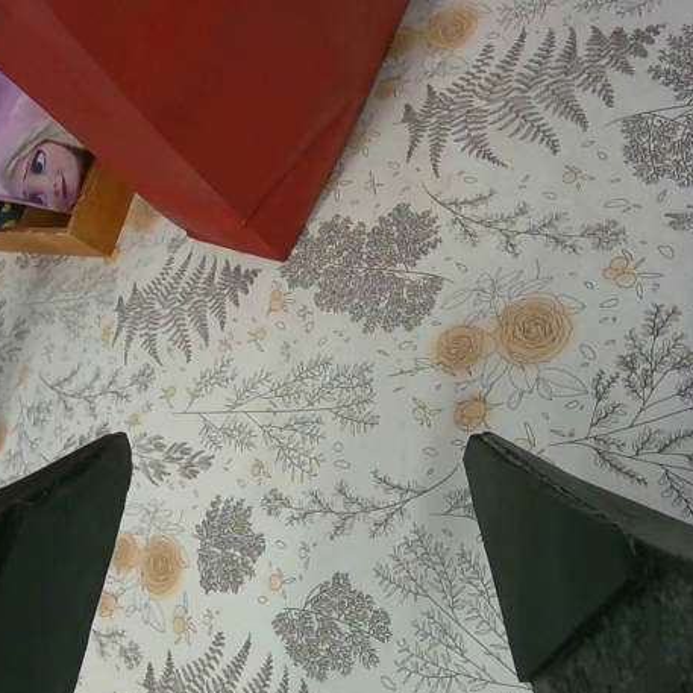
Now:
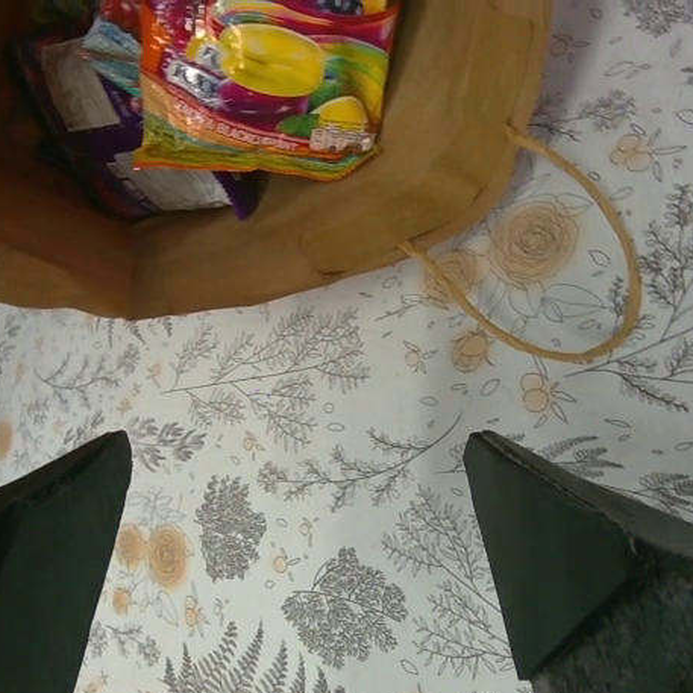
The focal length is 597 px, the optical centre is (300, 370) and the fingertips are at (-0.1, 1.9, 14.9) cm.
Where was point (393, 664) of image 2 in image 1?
[373, 680]
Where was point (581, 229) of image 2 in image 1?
[574, 326]
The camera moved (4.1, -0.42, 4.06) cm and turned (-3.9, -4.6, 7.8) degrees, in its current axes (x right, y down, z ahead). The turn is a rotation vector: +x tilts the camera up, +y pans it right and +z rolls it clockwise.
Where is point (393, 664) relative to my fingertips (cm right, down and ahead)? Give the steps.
Match in image 1: (373, 680)
Lens distortion: small
Corrected for the turn = (373, 680) rotated by (3.9, 4.6, -7.8) degrees = (457, 619)
Shift in x = 457 - 393 = 64 px
Pixels from centre = 457 - 300 = 157 px
Depth = (focal length * move right - pixels from centre * move ahead) / shift = (597 * 4.1 - 157 * 4.06) / 64 = (2447.7 - 637.42) / 64 = 1810.28 / 64 = 28.3 cm
Right of the camera: about 4.4 cm
Down from the camera: about 14.1 cm
From the fingertips = (right, down, depth) - fingertips = (4.4, 14.1, 28.3) - (-0.1, 1.9, 14.9) = (4.5, 12.2, 13.4) cm
Would the fingertips close on that exact spot? no
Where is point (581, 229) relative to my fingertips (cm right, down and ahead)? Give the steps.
Match in image 1: (574, 326)
Lens distortion: small
Corrected for the turn = (574, 326) rotated by (3.9, 4.6, -7.8) degrees = (625, 240)
Shift in x = 625 - 581 = 44 px
Pixels from centre = 625 - 300 = 325 px
Depth = (focal length * move right - pixels from centre * move ahead) / shift = (597 * 4.1 - 325 * 4.06) / 44 = (2447.7 - 1319.5) / 44 = 1128.2 / 44 = 25.6 cm
Right of the camera: about 12.2 cm
Down from the camera: about -6.2 cm
From the fingertips = (right, down, depth) - fingertips = (12.2, -6.2, 25.6) - (-0.1, 1.9, 14.9) = (12.3, -8.1, 10.7) cm
Would the fingertips close on that exact spot? no
